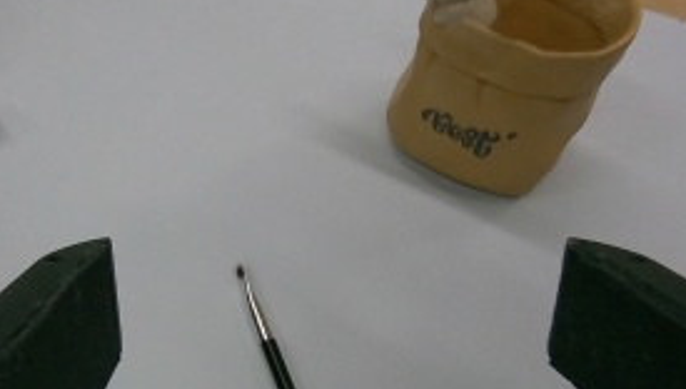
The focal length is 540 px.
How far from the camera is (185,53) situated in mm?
310

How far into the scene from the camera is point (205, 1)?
0.35m

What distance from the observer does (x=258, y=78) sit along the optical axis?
29.9 centimetres

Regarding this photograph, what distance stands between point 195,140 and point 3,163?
0.09m

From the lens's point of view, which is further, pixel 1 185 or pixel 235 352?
pixel 1 185

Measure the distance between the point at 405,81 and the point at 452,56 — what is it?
3.6 centimetres

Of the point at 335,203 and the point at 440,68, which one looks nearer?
the point at 440,68

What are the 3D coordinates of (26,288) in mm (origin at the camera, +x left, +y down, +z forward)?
(46, 14, 74)

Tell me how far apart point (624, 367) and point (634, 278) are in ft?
0.04

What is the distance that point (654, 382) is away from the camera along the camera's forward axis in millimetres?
80

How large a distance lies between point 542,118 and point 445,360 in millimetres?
98

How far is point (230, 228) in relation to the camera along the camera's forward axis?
232 millimetres

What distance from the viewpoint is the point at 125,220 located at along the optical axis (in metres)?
0.23

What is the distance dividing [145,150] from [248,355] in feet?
0.40

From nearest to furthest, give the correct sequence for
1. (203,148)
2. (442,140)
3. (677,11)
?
1. (442,140)
2. (203,148)
3. (677,11)

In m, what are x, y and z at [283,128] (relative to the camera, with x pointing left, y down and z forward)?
(0.031, -0.033, 0.275)

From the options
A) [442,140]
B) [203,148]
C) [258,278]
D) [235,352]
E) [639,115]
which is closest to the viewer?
[235,352]

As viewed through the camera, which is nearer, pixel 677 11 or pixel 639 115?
pixel 639 115

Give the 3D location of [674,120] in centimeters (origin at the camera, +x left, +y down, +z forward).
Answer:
(-16.6, -3.6, 29.4)

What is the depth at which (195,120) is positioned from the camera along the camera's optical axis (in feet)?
0.90

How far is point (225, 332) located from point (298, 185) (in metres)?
0.08

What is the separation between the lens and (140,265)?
0.22m

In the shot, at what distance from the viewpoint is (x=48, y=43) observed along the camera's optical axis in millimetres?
311
